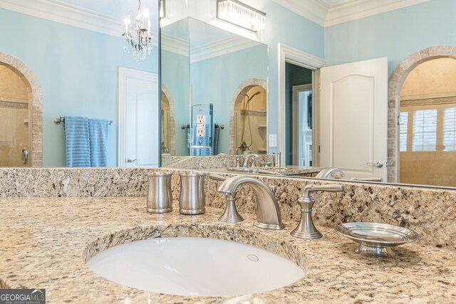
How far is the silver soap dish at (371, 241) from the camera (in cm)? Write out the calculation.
Opposite edges: (336, 228), (417, 237)
Physical size ≈ 18.7 cm
Size in the image = √((417 - 336)² + (237 - 228)²) = 81 px
Focal length ≈ 310 px
Depth = focal length · physical size / size in the image = 310 · 18.7 / 81 = 71.6 cm
